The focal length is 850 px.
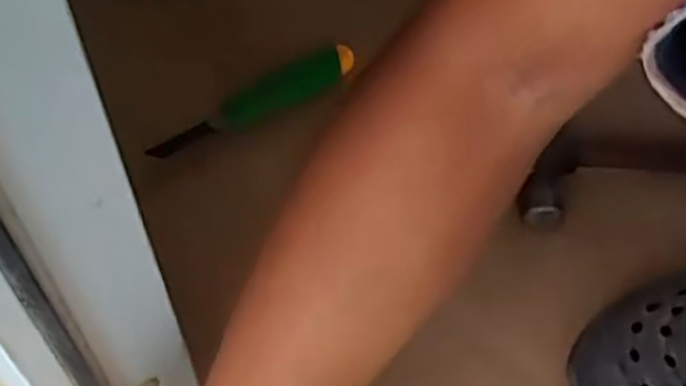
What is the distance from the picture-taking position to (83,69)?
26.1 centimetres

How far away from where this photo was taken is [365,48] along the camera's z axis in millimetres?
1110

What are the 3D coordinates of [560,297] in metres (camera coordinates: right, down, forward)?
(0.173, 0.084, 0.672)

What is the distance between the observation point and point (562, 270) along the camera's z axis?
679 millimetres

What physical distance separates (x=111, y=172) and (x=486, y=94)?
0.141 metres

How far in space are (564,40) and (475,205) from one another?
0.275 ft

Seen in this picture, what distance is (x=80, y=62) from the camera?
260 millimetres

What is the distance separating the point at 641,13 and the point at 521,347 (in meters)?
0.396

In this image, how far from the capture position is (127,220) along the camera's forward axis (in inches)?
12.68

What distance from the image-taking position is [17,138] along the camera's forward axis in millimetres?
258

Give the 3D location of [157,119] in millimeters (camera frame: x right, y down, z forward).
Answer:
(-183, -71, 844)

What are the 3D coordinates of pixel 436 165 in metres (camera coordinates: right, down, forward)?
(0.036, -0.010, 0.330)

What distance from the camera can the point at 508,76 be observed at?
324 mm

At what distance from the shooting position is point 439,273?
357 mm

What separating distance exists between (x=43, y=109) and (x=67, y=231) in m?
0.056

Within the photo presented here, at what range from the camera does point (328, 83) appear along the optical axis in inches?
29.86
